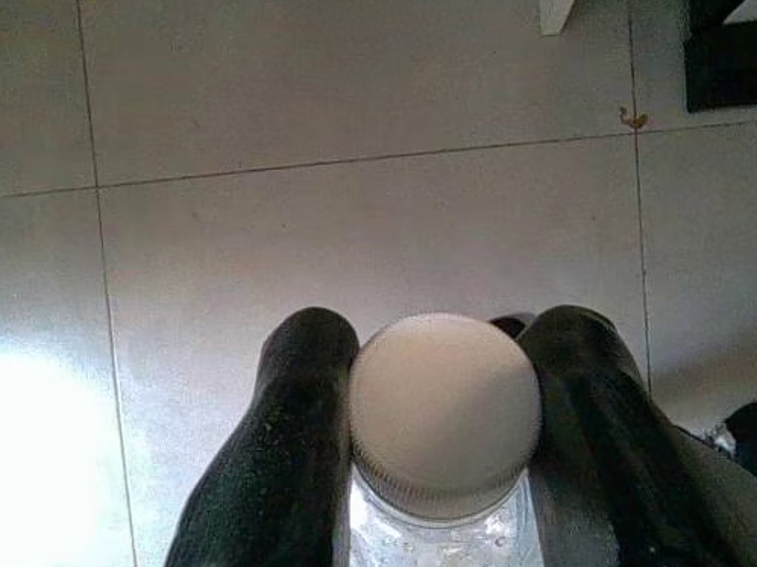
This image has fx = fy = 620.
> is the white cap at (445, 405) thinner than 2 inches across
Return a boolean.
True
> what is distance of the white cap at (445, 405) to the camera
Somewhere near 82 millimeters.
